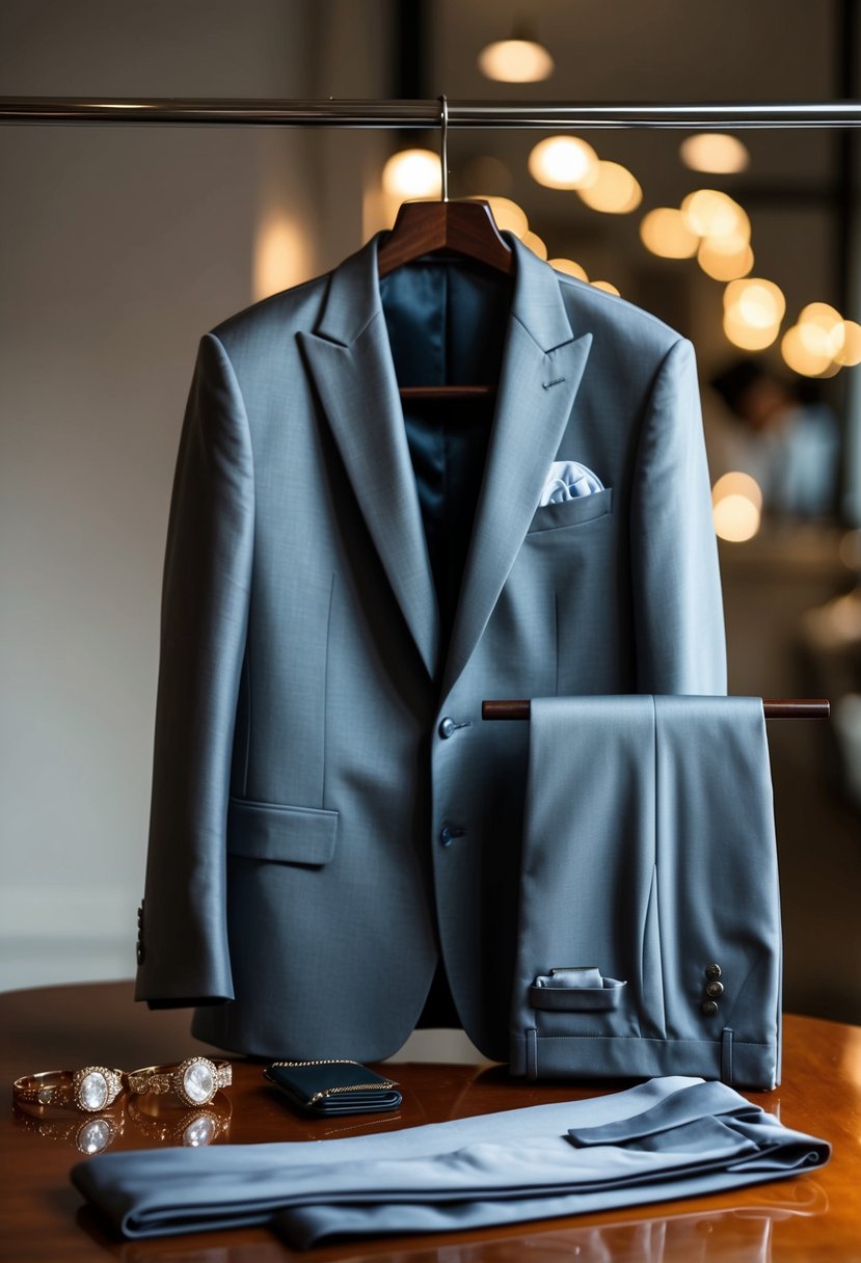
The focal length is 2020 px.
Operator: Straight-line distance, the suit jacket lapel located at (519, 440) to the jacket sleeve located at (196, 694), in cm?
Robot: About 37 cm
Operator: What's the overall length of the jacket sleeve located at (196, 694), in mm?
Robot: About 591 mm
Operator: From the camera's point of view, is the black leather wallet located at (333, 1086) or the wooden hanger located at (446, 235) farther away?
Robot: The wooden hanger
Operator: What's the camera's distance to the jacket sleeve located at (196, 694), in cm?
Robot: About 179 cm
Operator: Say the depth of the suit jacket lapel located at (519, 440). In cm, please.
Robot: About 183 cm
